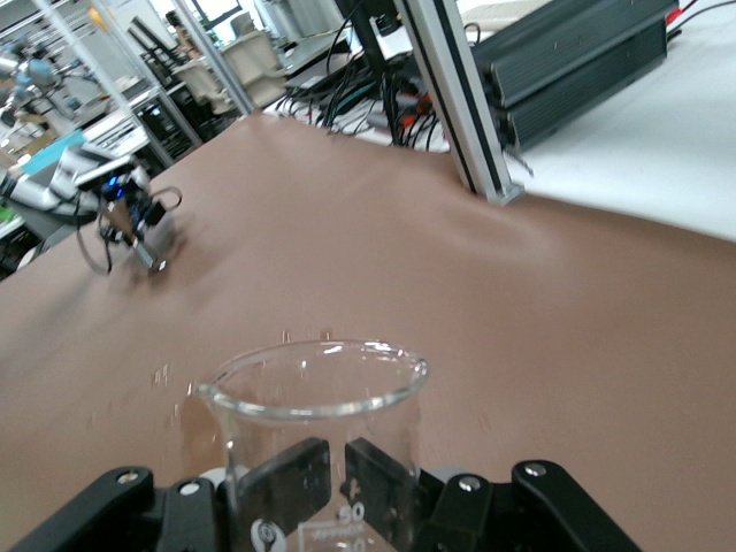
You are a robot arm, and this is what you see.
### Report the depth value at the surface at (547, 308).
The estimated depth of the surface at (547, 308) from the camera is 375 millimeters.

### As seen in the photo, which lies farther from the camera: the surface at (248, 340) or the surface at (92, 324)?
Of the pair the surface at (248, 340) and the surface at (92, 324), the one farther out is the surface at (92, 324).

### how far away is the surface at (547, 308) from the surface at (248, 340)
Going straight from the surface at (248, 340) to the surface at (547, 308) covers 339 millimeters.

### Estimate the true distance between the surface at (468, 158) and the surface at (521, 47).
The estimated distance from the surface at (521, 47) to the surface at (468, 158) is 177 millimeters.

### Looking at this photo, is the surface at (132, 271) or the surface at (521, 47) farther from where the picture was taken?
Comparing how far the surface at (132, 271) and the surface at (521, 47) are from the camera, the farther is the surface at (132, 271).

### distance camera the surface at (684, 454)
The camera is separated from the surface at (684, 454) by 258 millimeters.

